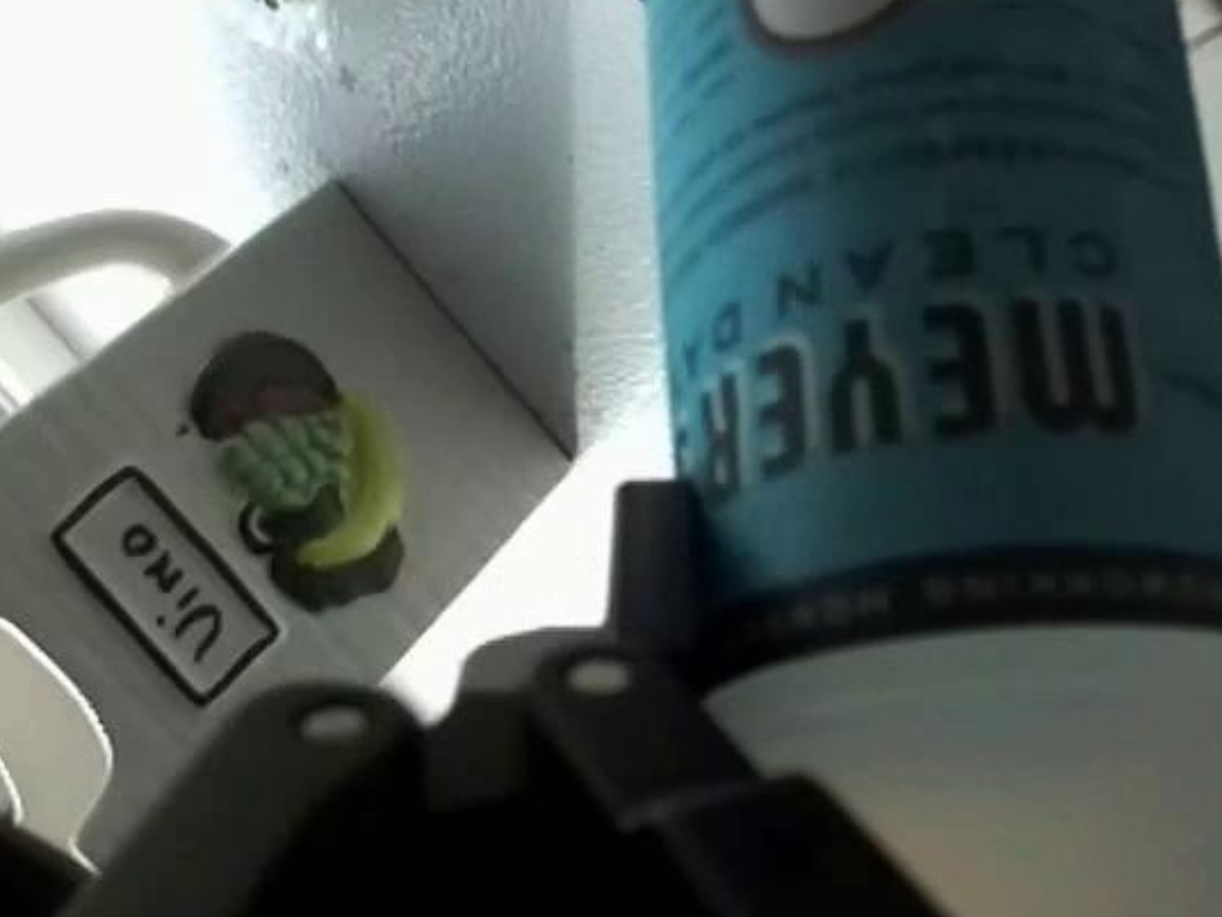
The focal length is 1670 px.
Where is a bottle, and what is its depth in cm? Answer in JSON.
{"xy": [999, 658], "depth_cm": 13.0}
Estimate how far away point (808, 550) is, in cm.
13.9
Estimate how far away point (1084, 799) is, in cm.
12.7
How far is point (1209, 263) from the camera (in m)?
0.156
